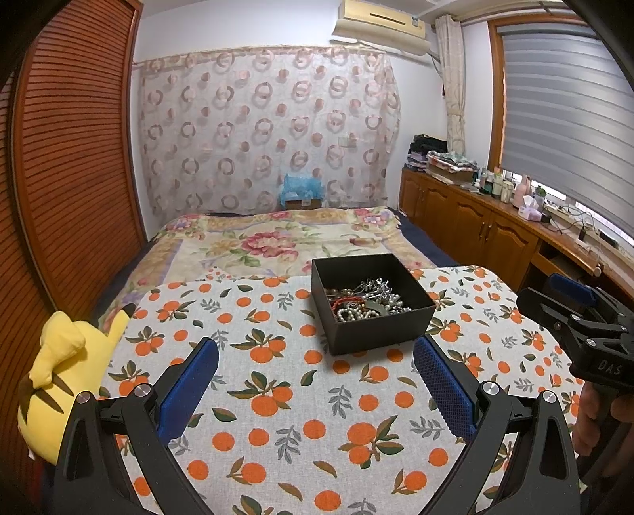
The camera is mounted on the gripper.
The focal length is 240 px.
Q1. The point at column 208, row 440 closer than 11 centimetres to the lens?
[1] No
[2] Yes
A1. 1

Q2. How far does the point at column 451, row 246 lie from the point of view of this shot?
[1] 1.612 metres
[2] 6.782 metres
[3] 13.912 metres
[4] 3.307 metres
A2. 1

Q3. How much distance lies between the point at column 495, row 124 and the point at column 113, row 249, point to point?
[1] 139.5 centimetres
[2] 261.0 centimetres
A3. 2

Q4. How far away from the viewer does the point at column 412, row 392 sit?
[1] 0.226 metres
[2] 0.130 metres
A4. 1

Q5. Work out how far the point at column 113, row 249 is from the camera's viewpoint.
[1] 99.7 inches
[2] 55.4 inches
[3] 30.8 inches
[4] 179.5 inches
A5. 3

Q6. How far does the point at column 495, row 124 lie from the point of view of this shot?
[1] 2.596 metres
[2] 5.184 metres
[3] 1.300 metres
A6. 3

